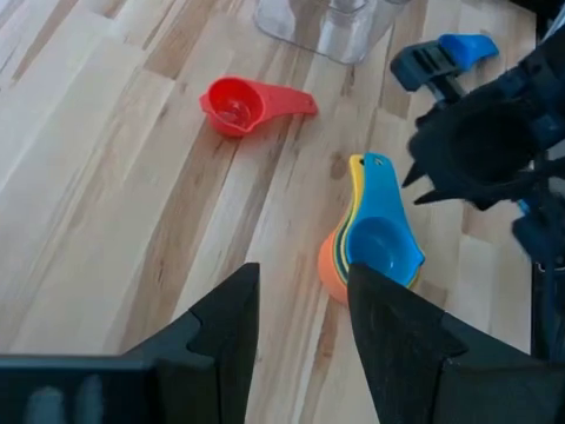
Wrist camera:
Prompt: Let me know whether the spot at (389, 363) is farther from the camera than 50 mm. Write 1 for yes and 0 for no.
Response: 1

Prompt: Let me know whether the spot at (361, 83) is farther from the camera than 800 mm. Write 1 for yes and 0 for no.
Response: 0

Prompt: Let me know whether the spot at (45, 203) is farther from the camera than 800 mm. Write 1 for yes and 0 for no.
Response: 0

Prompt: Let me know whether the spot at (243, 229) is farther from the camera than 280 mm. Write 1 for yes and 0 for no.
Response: 1

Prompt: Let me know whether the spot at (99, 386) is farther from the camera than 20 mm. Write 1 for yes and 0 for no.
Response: 1

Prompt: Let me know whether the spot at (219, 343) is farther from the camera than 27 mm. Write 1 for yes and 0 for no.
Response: 1

